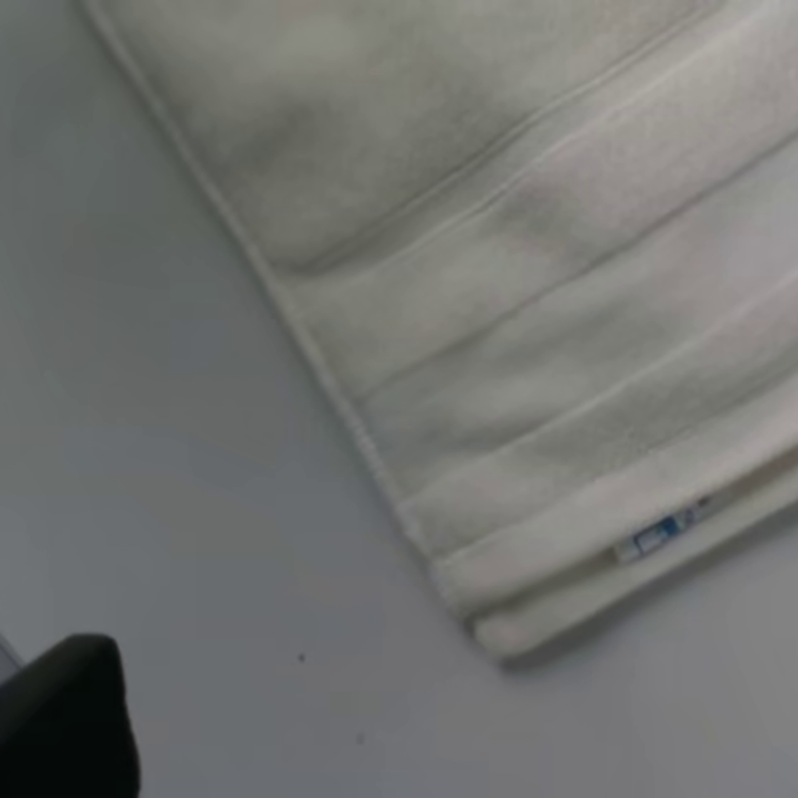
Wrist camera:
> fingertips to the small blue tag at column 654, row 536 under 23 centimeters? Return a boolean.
True
